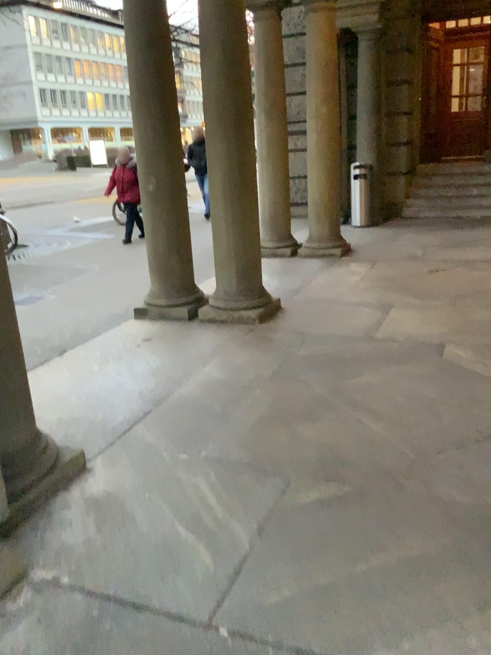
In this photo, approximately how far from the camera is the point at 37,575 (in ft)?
7.12

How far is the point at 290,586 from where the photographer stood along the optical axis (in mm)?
2045

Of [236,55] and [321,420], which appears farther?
[236,55]

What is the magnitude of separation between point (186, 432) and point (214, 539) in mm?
948

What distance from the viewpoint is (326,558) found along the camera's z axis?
7.10 ft

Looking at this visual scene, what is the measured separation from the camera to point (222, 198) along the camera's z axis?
4.90 metres

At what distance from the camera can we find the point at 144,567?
217 centimetres

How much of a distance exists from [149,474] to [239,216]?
2.67 metres

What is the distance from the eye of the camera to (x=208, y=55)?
4.64 m

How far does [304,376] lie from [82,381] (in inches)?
58.3

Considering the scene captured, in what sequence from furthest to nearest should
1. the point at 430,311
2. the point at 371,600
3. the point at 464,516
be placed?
the point at 430,311 > the point at 464,516 > the point at 371,600

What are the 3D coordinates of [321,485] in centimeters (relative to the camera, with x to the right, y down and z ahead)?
(33, 69, 262)

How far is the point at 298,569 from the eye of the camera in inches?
83.4

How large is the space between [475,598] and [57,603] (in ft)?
4.55

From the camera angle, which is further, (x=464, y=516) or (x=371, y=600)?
(x=464, y=516)

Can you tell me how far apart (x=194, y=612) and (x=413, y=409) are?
1.77m

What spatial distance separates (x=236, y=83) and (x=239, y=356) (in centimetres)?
216

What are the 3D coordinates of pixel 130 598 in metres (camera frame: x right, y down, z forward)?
(-0.39, 0.92, 2.04)

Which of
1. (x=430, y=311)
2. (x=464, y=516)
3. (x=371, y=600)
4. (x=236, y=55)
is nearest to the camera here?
(x=371, y=600)

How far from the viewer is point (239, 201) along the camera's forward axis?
485 centimetres

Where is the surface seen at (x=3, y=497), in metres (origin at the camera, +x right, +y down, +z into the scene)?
(-0.91, 0.64, 2.24)

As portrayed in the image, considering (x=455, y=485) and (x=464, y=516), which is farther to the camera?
(x=455, y=485)

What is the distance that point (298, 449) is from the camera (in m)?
2.95
